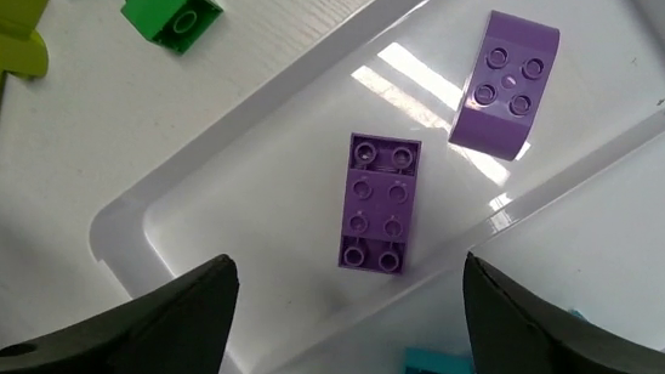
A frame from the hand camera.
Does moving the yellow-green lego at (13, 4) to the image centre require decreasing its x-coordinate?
no
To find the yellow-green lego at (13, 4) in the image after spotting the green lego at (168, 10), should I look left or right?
left
